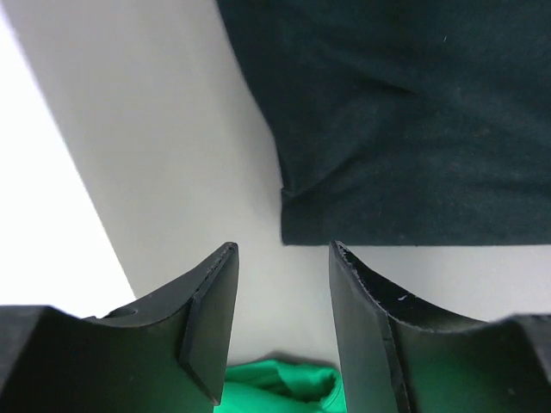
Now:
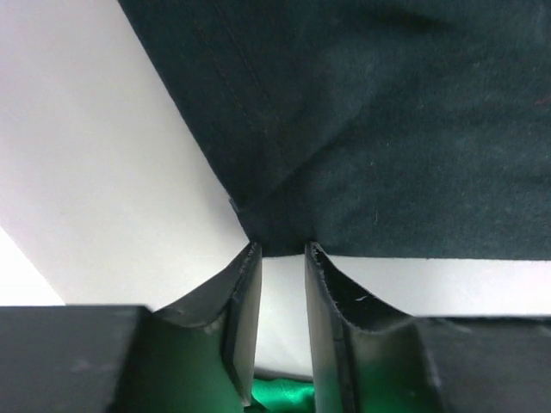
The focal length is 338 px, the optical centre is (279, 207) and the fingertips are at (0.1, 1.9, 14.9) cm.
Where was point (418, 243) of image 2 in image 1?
[409, 229]
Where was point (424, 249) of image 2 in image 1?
[413, 235]
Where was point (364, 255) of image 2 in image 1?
[371, 244]
